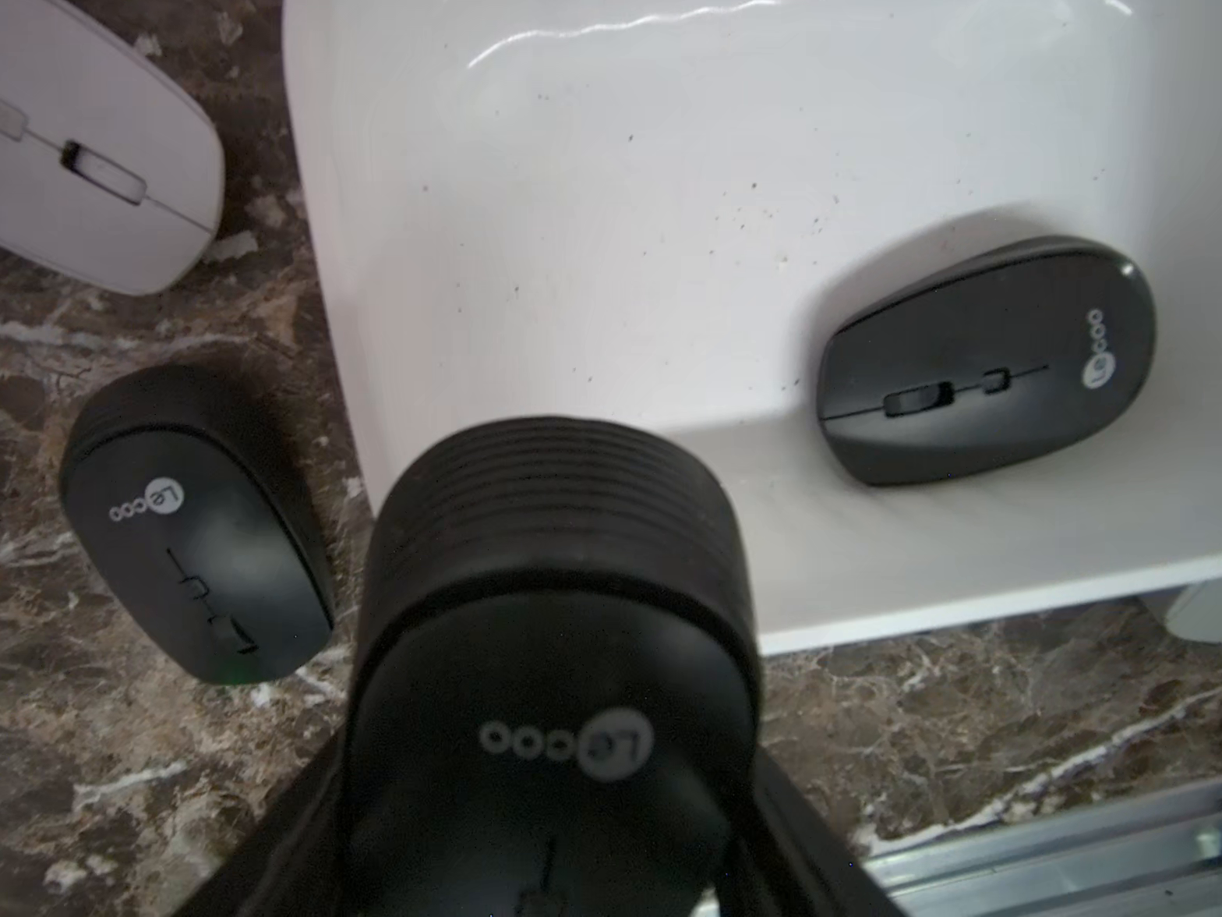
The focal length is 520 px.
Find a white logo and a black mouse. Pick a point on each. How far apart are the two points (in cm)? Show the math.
White logo: pixel (1099, 369), depth ≈ 14.6 cm
Black mouse: pixel (1001, 359), depth ≈ 14.7 cm
Gap across the image ≈ 2.7 cm
Depth gap = 14.7 - 14.6 = 0.1 cm
Distance = sqrt(gap across the image^2 + depth gap^2) = sqrt(2.7^2 + 0.1^2) = 2.7 cm
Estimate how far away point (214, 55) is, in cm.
14.7
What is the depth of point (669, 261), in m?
0.16
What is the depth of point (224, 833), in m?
0.20
